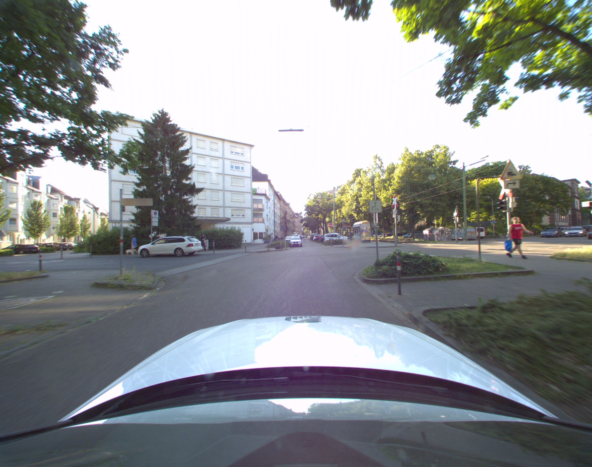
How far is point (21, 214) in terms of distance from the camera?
132ft

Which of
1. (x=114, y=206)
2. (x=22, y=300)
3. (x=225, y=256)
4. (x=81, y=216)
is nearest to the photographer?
(x=22, y=300)

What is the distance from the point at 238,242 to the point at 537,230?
55.8 meters

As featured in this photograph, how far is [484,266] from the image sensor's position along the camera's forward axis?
7475mm

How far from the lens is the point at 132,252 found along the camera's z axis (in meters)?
19.4

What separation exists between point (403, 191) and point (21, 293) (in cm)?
3699

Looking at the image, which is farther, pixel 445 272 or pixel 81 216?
pixel 81 216

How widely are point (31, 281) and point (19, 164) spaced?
15.7 feet

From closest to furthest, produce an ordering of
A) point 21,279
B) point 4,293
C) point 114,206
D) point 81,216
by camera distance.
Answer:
point 4,293
point 21,279
point 114,206
point 81,216

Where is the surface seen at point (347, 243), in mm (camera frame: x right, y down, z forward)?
(6268, 1443, 29297)

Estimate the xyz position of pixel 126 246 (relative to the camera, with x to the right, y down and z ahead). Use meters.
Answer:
(-15.81, 1.27, 20.19)

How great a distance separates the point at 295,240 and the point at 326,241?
4.95m

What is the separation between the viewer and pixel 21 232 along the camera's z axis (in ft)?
132

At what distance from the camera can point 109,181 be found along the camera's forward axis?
31129mm

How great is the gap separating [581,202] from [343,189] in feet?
208

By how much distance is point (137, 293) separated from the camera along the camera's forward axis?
6314mm

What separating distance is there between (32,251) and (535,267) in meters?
52.5

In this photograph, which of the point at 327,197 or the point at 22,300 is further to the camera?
the point at 327,197

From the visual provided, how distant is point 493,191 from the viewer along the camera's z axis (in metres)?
54.8

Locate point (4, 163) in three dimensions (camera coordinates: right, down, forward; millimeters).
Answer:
(-11117, -2563, 8323)

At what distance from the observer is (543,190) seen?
3958cm

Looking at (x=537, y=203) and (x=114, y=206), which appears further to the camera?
(x=537, y=203)

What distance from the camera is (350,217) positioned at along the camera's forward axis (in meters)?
72.5
